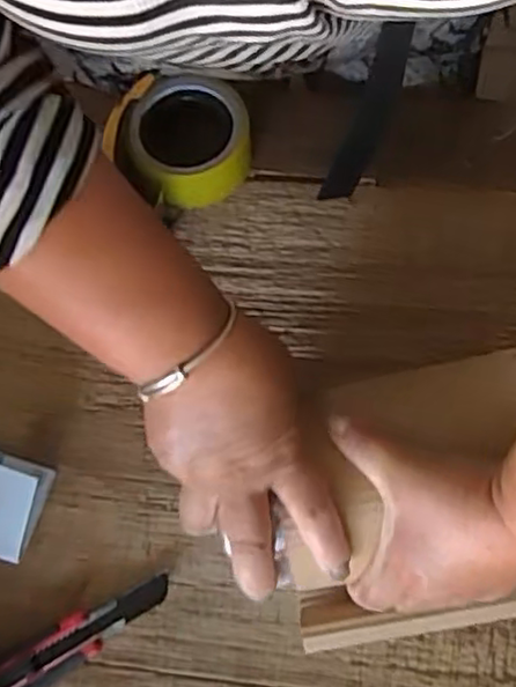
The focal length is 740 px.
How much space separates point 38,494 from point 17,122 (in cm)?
30.2

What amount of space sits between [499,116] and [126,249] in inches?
14.80

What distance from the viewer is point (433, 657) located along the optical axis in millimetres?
474

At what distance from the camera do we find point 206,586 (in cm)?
50.2

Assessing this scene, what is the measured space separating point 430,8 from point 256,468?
0.772 feet

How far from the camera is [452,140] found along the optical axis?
1.932ft

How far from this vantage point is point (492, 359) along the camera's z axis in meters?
0.448

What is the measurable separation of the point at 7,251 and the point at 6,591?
300 mm

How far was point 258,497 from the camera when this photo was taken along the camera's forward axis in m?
0.393

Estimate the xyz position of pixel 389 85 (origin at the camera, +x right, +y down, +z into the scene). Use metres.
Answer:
(0.084, -0.165, 0.461)

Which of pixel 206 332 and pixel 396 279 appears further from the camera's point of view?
pixel 396 279

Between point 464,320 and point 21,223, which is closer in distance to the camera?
point 21,223

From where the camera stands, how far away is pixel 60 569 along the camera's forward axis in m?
0.522

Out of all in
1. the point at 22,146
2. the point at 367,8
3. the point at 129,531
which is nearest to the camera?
the point at 367,8

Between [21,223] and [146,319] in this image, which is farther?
[146,319]

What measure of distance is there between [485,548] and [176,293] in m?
0.194

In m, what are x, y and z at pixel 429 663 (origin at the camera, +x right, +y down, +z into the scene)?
(0.111, 0.204, 0.473)

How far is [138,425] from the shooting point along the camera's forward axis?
1.789 ft

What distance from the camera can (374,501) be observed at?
402 mm

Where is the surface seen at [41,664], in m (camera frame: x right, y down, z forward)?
(-0.137, 0.204, 0.487)

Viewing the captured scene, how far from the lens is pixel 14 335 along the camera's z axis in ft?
1.876

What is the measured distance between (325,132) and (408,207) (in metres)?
0.095

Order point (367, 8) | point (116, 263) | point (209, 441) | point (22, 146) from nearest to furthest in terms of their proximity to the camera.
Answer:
point (367, 8) < point (22, 146) < point (116, 263) < point (209, 441)
